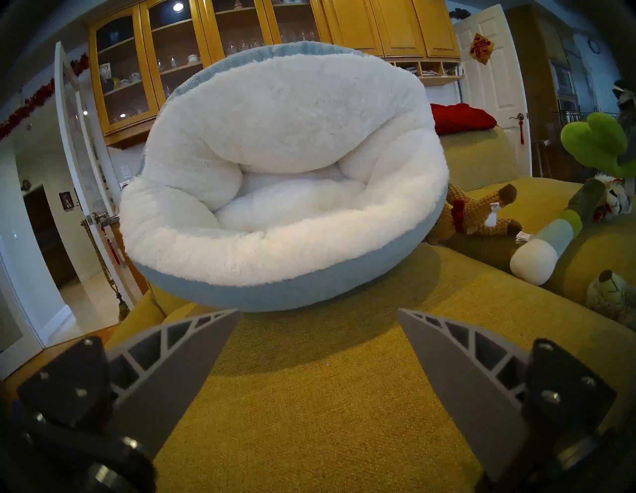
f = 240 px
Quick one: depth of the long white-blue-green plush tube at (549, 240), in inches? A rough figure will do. 11in
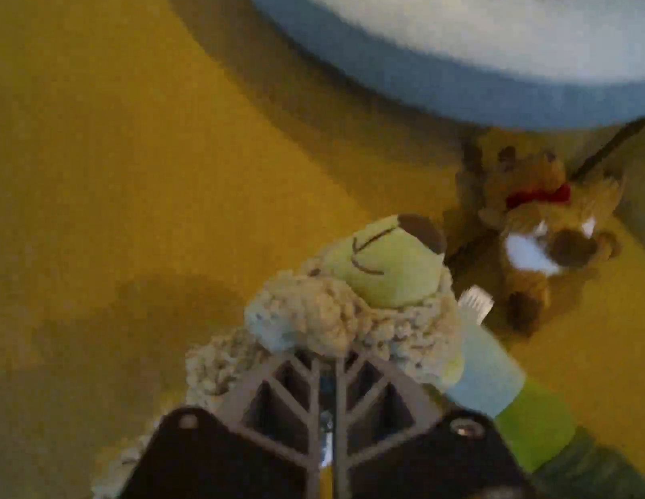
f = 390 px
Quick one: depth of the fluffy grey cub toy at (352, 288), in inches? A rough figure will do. 5in
